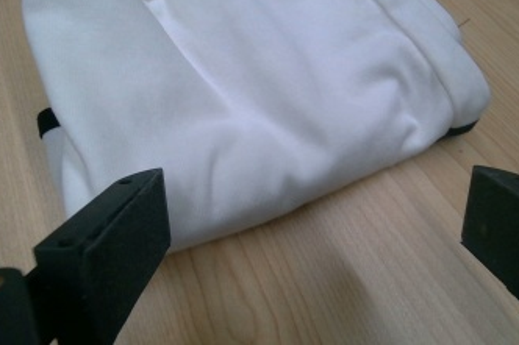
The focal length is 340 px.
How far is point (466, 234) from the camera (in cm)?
9.0
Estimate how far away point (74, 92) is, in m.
0.110
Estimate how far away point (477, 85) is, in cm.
14.4
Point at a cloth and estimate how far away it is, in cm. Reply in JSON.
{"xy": [250, 94], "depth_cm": 13.4}
